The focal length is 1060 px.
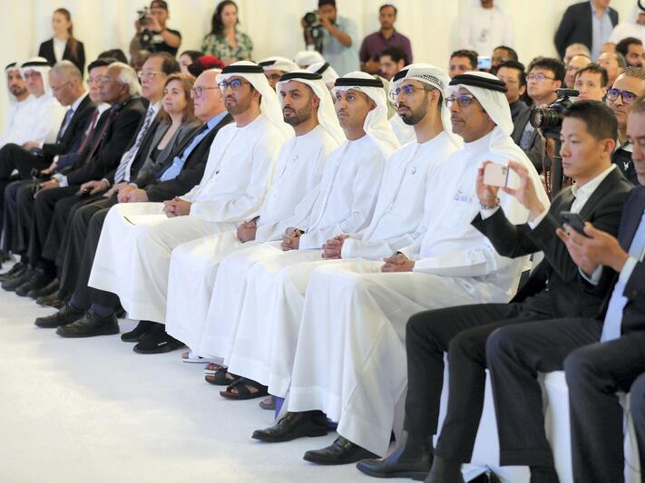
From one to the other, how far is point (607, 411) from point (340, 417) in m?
1.20

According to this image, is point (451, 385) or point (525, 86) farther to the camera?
point (525, 86)

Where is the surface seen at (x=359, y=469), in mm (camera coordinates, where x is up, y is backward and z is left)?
(-801, -3703, -130)

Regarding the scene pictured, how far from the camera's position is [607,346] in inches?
117

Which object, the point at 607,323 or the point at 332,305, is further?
the point at 332,305

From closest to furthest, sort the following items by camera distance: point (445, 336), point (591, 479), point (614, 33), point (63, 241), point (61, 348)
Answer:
point (591, 479), point (445, 336), point (61, 348), point (63, 241), point (614, 33)

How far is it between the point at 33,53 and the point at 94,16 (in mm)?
774

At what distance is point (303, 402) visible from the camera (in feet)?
13.3

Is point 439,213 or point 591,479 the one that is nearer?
point 591,479

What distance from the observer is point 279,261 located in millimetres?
4555

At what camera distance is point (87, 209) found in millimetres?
6404

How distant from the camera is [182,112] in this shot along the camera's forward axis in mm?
6410

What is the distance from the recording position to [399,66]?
897cm

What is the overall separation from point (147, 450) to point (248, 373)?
0.66 m

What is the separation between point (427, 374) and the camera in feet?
11.5

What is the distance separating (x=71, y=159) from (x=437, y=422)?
4.62 metres

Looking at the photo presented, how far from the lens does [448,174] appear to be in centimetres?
419

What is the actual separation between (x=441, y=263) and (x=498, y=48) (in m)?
4.53

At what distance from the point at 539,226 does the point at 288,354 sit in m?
1.36

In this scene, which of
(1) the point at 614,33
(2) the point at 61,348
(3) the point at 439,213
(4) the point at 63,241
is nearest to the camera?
(3) the point at 439,213

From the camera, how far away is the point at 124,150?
23.0 ft

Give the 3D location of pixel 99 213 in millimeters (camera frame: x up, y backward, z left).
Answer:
(165, -6208, 1310)

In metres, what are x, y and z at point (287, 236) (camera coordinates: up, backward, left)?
(0.03, -4.94, 0.17)
